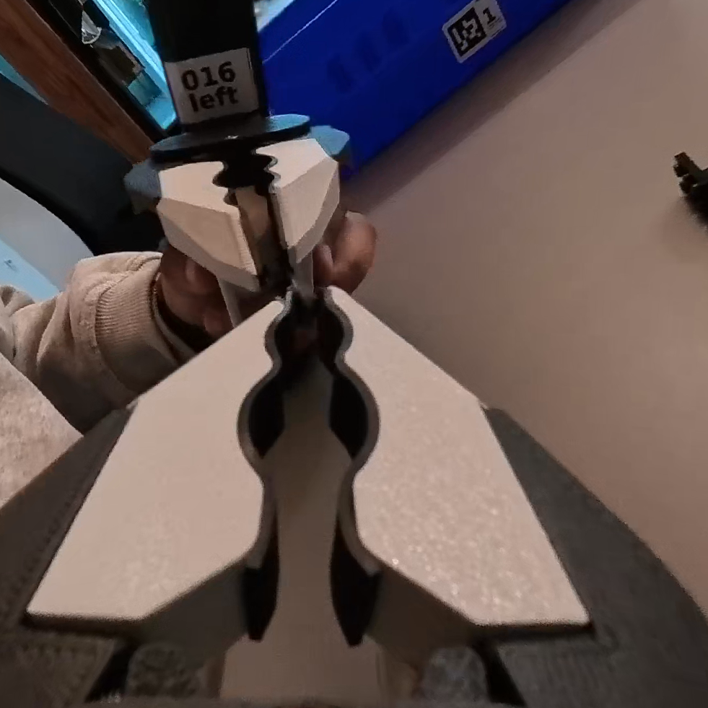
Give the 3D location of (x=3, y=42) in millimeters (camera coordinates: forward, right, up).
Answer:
(1545, -988, 876)

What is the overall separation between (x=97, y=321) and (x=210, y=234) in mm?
219

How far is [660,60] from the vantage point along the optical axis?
30.3 centimetres

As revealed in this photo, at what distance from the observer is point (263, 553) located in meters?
0.072

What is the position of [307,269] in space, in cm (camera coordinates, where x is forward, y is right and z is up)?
(18.2, -1.6, 2.7)

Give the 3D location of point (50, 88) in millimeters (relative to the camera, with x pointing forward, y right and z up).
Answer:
(1625, -894, 781)

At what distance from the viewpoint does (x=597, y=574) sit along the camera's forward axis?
72 millimetres

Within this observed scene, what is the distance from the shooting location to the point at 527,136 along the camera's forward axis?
0.331m

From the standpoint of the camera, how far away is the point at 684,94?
0.272 metres

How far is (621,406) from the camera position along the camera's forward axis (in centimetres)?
18.5

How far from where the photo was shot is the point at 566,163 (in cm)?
29.0

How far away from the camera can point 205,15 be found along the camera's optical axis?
0.240 metres

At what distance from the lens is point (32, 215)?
4216mm
